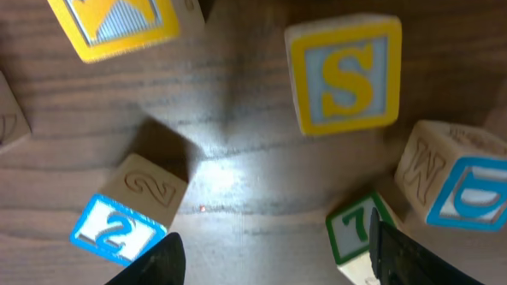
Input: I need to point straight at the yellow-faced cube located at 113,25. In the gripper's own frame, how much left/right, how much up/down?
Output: left 4 cm; up 7 cm
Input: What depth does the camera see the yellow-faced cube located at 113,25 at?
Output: 7 cm
